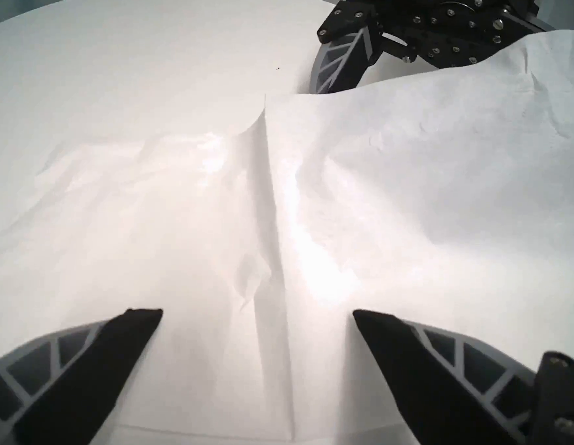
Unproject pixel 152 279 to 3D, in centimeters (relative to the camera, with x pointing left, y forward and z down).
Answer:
(6.0, 13.7, 2.6)

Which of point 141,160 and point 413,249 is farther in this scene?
point 141,160

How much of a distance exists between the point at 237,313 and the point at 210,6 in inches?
15.62

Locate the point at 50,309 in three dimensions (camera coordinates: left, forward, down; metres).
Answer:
(0.105, 0.125, 0.039)

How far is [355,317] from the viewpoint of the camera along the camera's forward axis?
0.395 feet

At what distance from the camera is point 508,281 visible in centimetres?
14.1

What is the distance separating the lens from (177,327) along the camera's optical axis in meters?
0.124

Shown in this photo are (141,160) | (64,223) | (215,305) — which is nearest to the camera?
(215,305)

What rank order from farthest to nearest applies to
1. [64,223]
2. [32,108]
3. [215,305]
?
[32,108], [64,223], [215,305]

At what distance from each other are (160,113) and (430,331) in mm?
213

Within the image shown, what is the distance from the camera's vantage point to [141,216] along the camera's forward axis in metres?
0.159

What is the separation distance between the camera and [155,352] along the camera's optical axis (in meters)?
0.117

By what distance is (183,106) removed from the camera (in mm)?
223

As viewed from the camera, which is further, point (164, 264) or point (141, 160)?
point (141, 160)

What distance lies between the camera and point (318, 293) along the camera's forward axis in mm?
136

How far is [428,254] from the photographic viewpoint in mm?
148

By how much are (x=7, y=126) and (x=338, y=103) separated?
25.6cm

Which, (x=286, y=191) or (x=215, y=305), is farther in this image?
(x=286, y=191)

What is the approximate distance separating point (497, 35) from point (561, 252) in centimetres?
11.7

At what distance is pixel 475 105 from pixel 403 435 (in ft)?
0.460

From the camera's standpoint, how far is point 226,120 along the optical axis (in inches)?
8.36

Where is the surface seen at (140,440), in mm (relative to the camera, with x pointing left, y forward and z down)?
(50, 97, 76)

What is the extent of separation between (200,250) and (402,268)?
9.3 cm
